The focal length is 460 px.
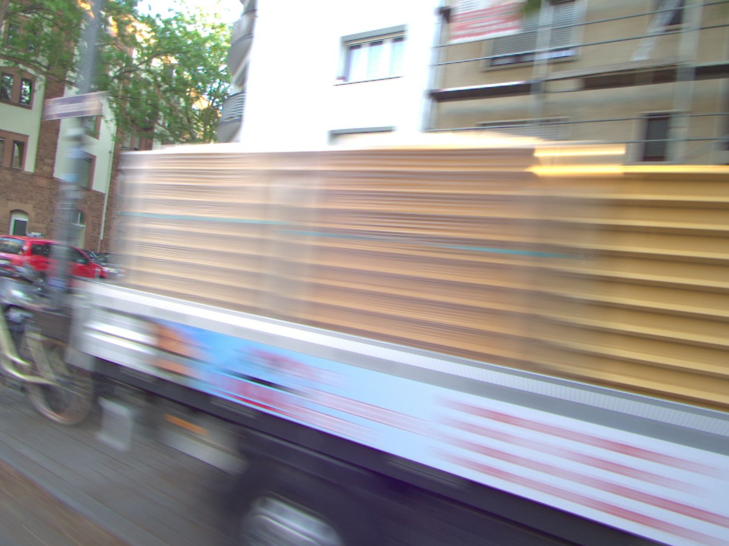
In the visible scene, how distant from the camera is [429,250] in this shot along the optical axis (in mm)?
1899

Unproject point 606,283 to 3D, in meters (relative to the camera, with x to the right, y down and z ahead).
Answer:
(0.75, 0.03, 1.46)

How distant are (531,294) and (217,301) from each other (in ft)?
4.97

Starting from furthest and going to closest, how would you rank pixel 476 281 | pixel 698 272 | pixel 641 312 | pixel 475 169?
1. pixel 476 281
2. pixel 475 169
3. pixel 641 312
4. pixel 698 272

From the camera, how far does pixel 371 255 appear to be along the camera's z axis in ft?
6.38

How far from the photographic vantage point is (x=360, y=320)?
196 centimetres

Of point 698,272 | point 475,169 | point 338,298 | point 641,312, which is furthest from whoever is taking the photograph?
point 338,298

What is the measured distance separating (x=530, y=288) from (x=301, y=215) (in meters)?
1.03

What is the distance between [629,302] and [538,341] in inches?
12.0

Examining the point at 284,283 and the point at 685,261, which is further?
the point at 284,283

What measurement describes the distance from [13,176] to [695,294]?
35.5m

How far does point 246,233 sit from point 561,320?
151 centimetres

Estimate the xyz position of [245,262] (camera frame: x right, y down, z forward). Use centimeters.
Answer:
(-61, -5, 231)

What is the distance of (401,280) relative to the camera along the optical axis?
1859mm

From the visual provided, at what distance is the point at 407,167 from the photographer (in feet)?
6.38

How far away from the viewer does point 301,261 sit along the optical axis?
2071 mm

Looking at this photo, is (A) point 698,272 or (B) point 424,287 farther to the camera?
(B) point 424,287

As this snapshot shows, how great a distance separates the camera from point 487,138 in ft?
5.78

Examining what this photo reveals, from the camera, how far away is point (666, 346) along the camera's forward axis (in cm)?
147

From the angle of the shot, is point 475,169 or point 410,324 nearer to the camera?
point 475,169

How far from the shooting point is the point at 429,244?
1813mm

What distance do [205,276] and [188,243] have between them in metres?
0.22

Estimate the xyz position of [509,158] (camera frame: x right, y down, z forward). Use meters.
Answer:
(0.51, -0.39, 1.68)
